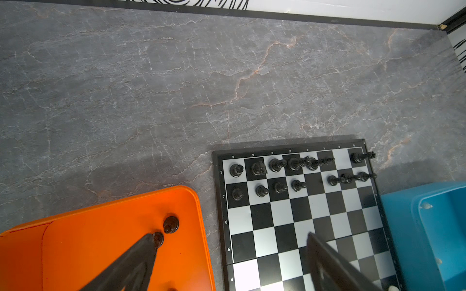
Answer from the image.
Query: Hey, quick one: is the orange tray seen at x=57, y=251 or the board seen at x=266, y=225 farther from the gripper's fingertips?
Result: The orange tray.
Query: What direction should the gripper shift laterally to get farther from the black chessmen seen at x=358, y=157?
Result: Left.
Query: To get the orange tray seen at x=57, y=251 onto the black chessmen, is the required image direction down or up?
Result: Up.
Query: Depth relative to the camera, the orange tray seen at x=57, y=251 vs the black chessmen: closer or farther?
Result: Closer.
